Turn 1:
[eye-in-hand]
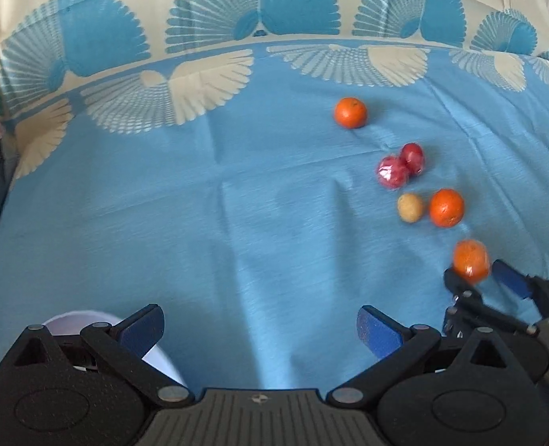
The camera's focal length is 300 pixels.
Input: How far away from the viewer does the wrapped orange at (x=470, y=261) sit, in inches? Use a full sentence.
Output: The z-distance from the camera to the wrapped orange at (x=470, y=261) is 8.3 inches.
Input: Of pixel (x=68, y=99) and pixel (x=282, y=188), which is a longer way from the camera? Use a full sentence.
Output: Given pixel (x=68, y=99) and pixel (x=282, y=188), the farther one from the lens is pixel (x=68, y=99).
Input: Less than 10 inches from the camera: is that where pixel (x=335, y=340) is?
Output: yes
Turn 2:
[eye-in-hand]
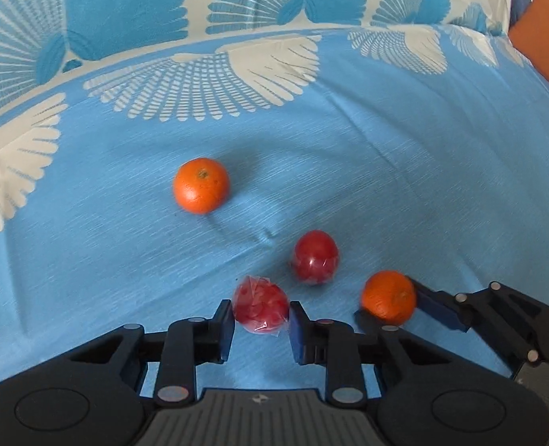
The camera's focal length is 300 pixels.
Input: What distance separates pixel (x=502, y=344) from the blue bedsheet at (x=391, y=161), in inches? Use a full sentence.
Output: Taking depth into account, pixel (x=502, y=344) and the blue bedsheet at (x=391, y=161) are 7.0 inches apart.
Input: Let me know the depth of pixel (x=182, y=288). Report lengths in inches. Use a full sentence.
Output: The distance between the camera and pixel (x=182, y=288) comes out to 6.8 inches.
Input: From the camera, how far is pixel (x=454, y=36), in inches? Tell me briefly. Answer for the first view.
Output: Along the camera's viewing axis, pixel (x=454, y=36) is 17.0 inches out.
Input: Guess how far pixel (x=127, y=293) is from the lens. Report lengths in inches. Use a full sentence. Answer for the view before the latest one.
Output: The estimated depth of pixel (x=127, y=293) from the camera is 9.3 inches.
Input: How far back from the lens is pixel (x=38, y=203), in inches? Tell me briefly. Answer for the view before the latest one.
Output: The range from the camera to pixel (x=38, y=203) is 11.4 inches.
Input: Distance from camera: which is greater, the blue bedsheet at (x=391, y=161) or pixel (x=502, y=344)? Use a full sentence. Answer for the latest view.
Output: Comparing pixel (x=502, y=344) and the blue bedsheet at (x=391, y=161), the more distant object is the blue bedsheet at (x=391, y=161).
